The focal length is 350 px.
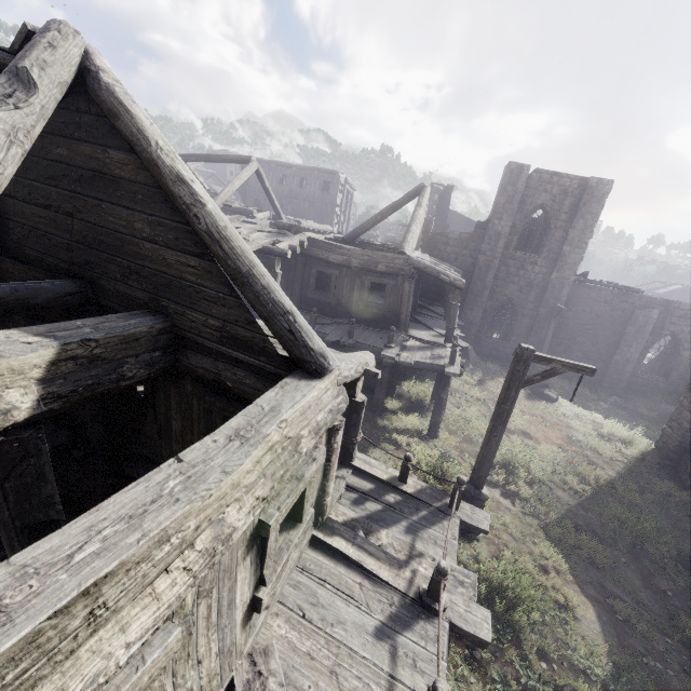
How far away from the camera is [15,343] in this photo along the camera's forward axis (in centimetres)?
334

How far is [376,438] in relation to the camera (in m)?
11.3

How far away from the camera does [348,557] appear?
17.8ft

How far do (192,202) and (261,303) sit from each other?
1.50 meters

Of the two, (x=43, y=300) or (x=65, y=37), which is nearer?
(x=65, y=37)

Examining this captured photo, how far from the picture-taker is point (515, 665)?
570 centimetres

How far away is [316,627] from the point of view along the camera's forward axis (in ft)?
14.6

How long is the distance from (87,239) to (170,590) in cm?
514

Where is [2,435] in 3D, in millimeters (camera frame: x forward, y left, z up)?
(3365, 3339, -878)

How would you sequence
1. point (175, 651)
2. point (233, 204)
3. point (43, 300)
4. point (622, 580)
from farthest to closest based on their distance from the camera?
point (233, 204) → point (622, 580) → point (43, 300) → point (175, 651)

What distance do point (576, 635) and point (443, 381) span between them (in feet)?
23.4

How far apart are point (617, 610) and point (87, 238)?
12.5 meters

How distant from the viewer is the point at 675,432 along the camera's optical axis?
13.6 m

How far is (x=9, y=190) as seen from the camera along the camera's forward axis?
5.58 m

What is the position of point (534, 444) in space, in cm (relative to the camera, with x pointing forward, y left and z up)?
(1379, -756, -394)

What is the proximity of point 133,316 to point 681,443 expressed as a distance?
18.4 meters

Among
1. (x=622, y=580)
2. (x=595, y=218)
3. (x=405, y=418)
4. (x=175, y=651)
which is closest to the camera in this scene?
(x=175, y=651)

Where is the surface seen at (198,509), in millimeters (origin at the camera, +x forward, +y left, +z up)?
(2301, 981, -1089)

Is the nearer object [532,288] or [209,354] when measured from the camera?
[209,354]

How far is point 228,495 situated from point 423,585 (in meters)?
4.17

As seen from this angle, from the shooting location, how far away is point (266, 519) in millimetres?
3410

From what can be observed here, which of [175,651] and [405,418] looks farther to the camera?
[405,418]

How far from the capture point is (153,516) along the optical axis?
6.76ft
